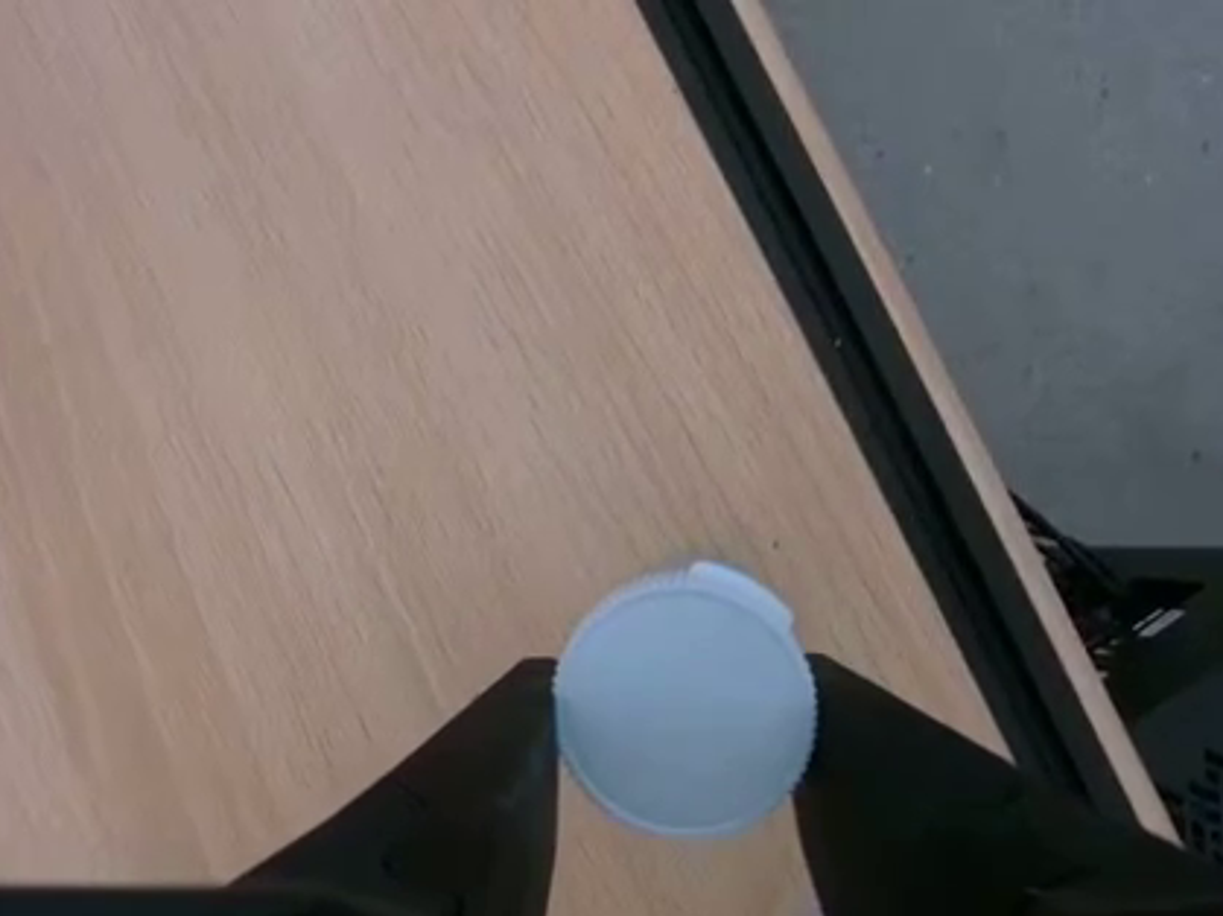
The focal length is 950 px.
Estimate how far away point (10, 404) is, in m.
0.161
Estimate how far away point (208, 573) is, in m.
0.159
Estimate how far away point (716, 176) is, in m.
0.155
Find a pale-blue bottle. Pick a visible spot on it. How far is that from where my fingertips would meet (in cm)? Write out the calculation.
Where the fingertips would meet: pixel (669, 694), depth ≈ 10.9 cm
Pale-blue bottle: pixel (687, 701), depth ≈ 9.1 cm
Ahead = object depth - fingertip depth = 9.1 - 10.9 = -1.8 cm
Right of the fingertips ≈ 0.0 cm
Down from the fingertips ≈ -0.2 cm
Straight-line distance = √(ahead² + right² + down²) = √((-1.8)² + 0.0² + (-0.2)²) = 1.8 cm
